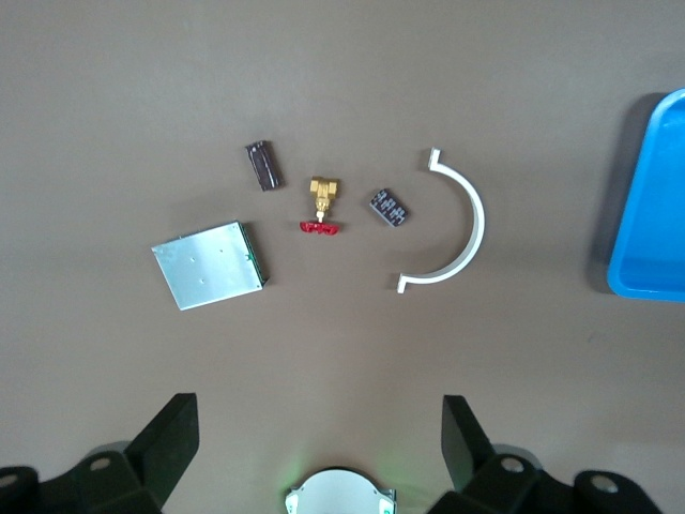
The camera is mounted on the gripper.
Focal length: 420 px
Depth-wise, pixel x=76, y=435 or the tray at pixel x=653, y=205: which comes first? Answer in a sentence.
Pretty sure it's the tray at pixel x=653, y=205.
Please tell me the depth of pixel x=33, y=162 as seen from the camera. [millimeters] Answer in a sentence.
The camera is 573 mm from pixel x=33, y=162.
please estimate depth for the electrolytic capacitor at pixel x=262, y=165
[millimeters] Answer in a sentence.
Its depth is about 537 mm.
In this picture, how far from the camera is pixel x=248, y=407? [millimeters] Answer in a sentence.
The camera is 680 mm from pixel x=248, y=407.
